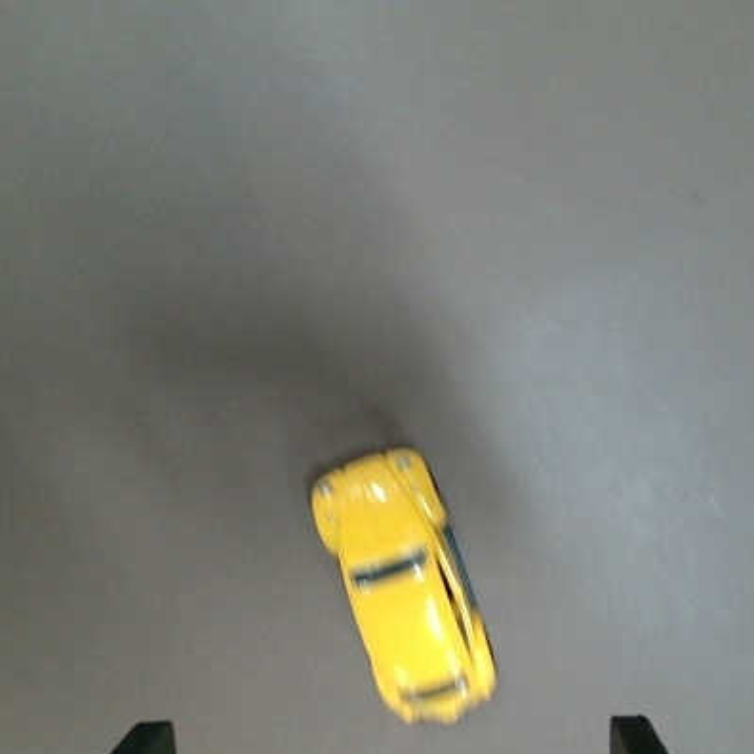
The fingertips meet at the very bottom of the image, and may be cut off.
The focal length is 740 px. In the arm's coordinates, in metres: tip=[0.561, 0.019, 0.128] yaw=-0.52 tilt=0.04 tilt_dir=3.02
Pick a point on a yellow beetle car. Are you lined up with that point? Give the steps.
Yellow beetle car: pixel (377, 509)
Going straight down, the gripper lands at: (418, 604)
Gap right in the image ≈ -0.013 m
Gap up in the image ≈ 0.032 m
Image right, in the arm's axes = (cos(yaw), sin(yaw)) = (cos(-0.52), sin(-0.52)) = (0.868, -0.497)
Image up, in the arm's axes = (-sin(yaw), cos(yaw)) = (0.497, 0.868)
Move = gap right · image right + gap up · image up = -0.013 · (0.868, -0.497) + 0.032 · (0.497, 0.868) = (0.005, 0.034) m
New position = tip + move = (0.561, 0.019) + (0.005, 0.034) = (0.566, 0.053) m
Length of the move = √(0.005² + 0.034²) = 0.034 m
Lined up (within 0.02 m)? 0.034 ≥ 0.02, so no
